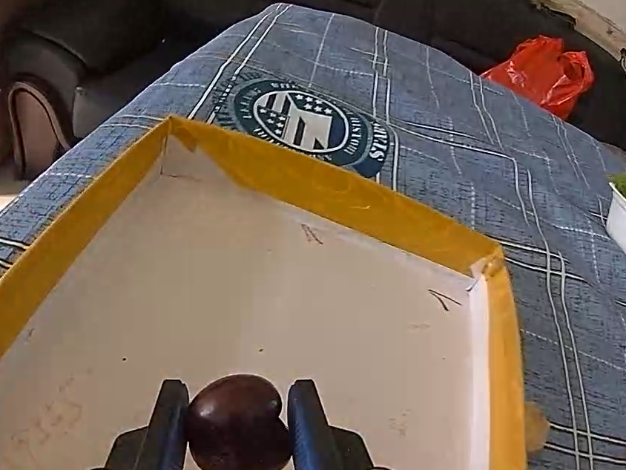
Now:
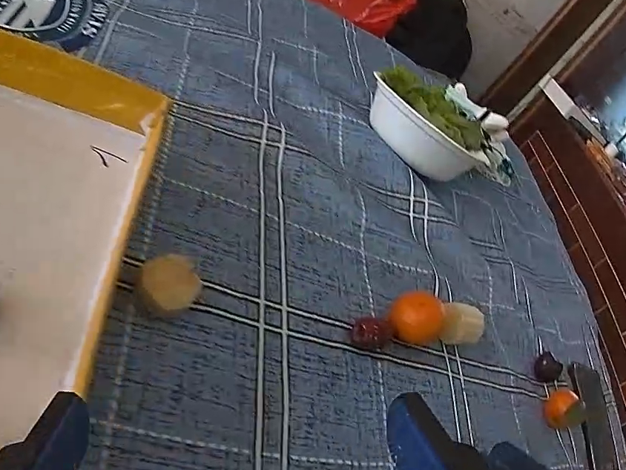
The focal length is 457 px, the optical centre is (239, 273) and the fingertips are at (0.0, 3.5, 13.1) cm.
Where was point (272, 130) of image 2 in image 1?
[553, 258]
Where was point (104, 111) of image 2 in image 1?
[437, 253]
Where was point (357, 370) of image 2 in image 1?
out of view
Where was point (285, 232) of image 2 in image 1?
[579, 362]
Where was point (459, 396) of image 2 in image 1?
out of view
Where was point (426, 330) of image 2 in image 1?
out of view
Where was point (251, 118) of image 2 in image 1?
[535, 247]
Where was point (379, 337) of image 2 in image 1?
out of view
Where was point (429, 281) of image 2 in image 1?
out of view
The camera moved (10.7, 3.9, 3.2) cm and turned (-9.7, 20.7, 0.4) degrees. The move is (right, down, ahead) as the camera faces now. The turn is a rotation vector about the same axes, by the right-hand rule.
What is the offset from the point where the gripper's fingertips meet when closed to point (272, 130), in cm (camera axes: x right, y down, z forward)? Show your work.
Same point in image 1: (553, 258)
Lens distortion: too large to triangulate
Estimated depth ≈ 34.3 cm
Right of the camera ≈ 2.6 cm
Down from the camera ≈ -11.2 cm
From the fingertips = (right, down, depth) - fingertips = (2.6, -11.2, 34.3) - (0.0, 3.5, 13.1) = (2.6, -14.7, 21.2) cm
Between the fingers? no
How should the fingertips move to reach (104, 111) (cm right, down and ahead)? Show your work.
Same point in image 1: (437, 253)
Lens distortion: too large to triangulate
Estimated depth ≈ 26.4 cm
Right of the camera ≈ -8.4 cm
Down from the camera ≈ -10.1 cm
From the fingertips = (right, down, depth) - fingertips = (-8.4, -10.1, 26.4) - (0.0, 3.5, 13.1) = (-8.4, -13.6, 13.3) cm
Between the fingers? no
